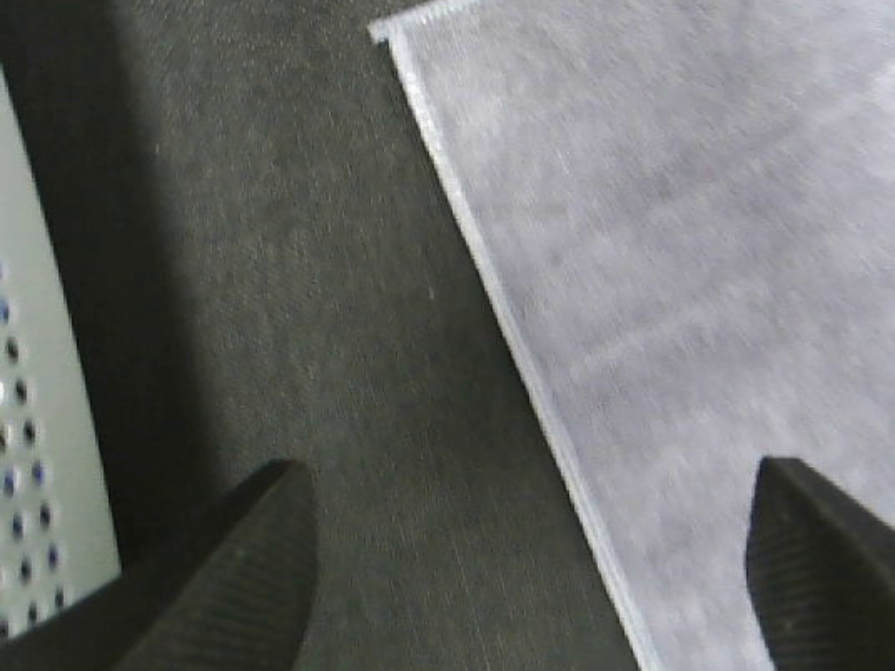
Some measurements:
[INFO] required lateral move for the slate-grey terry towel at pixel (755, 176): Right.
[INFO] Own-frame vertical fingertip shift toward the slate-grey terry towel at pixel (755, 176): Up.
